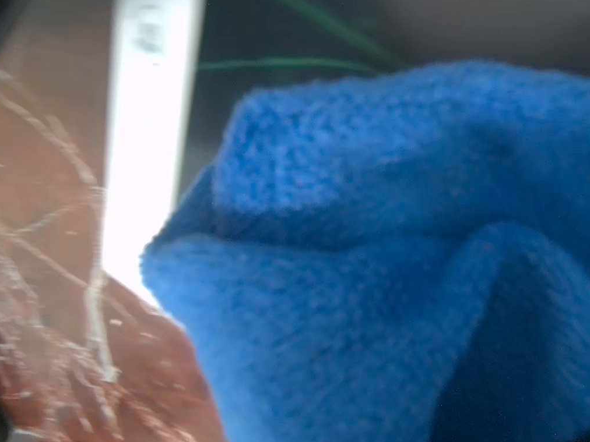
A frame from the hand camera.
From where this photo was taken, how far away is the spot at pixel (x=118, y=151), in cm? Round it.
14
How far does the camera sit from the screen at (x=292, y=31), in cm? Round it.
9
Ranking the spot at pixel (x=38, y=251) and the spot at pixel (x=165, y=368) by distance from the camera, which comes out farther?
spot at pixel (x=38, y=251)
